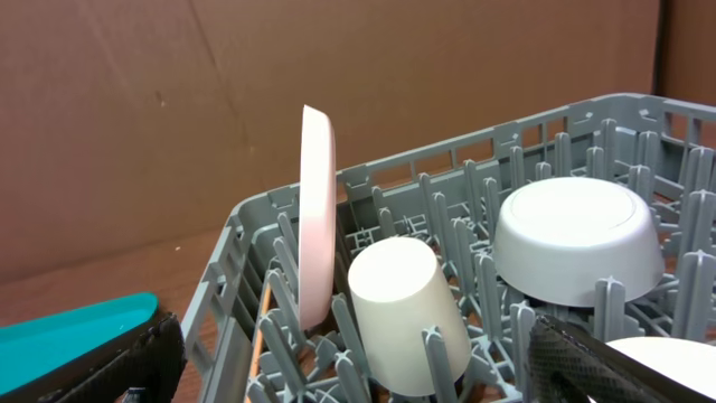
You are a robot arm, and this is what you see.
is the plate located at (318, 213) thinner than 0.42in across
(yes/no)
no
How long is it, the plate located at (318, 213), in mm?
approx. 149mm
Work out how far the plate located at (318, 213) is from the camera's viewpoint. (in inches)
approx. 8.9in
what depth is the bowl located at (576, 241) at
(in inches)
approx. 9.3in
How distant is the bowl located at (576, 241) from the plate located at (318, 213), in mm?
approx. 170mm
